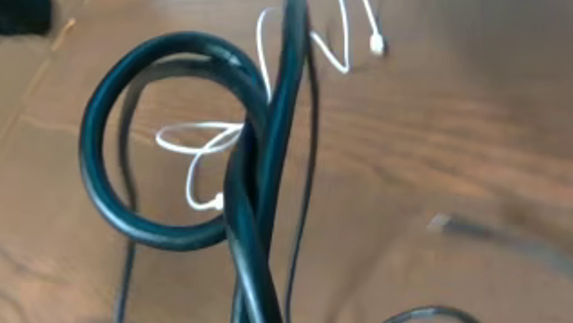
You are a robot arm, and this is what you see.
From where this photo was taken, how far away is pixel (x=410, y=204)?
16.4 inches.

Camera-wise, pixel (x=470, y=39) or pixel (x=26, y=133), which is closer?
Pixel (x=470, y=39).

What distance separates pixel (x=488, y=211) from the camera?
14.9 inches.

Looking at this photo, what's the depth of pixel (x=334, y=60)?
21.5 inches.

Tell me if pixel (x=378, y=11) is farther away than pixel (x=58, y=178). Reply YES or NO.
NO.

